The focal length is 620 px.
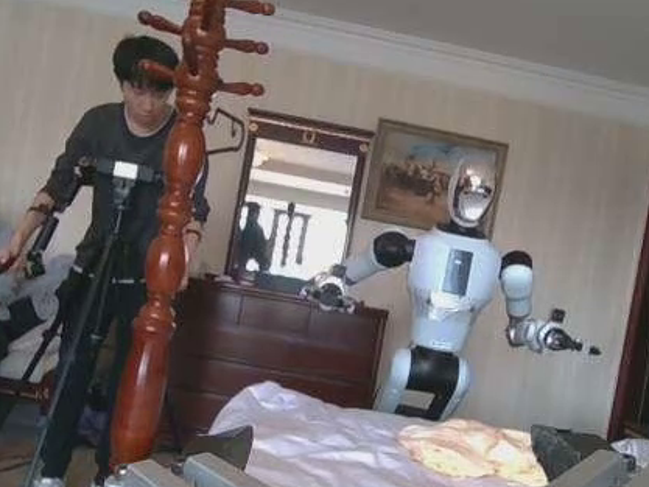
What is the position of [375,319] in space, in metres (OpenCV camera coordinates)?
(0.272, 0.402, 3.192)

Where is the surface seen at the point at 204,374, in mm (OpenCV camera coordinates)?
(-617, 679, 3168)

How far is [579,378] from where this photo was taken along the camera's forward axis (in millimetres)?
3688

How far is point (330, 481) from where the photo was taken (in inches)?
40.28

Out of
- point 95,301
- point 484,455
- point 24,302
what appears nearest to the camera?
point 484,455

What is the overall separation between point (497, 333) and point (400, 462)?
2.668m

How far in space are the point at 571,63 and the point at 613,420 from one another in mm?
2199

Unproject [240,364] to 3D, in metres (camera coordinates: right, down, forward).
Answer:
(-0.433, 0.632, 3.172)

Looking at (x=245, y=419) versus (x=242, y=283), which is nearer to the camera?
(x=245, y=419)

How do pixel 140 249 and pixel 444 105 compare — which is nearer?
pixel 140 249

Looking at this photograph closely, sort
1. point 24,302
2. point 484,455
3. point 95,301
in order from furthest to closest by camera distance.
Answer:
point 24,302 → point 95,301 → point 484,455

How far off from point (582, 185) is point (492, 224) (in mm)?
622

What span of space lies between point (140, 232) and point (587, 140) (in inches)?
112.86

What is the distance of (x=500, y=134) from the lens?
3.790m

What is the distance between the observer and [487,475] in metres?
1.235

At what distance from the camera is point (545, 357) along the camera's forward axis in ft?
12.214

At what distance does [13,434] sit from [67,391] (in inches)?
42.25

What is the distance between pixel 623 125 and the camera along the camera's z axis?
3810 mm

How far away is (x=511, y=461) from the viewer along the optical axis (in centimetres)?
125.8

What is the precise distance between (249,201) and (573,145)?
202.5cm

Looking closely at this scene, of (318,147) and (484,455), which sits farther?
(318,147)

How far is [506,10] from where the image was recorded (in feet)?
10.529

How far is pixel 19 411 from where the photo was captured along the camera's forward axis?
10.247 feet
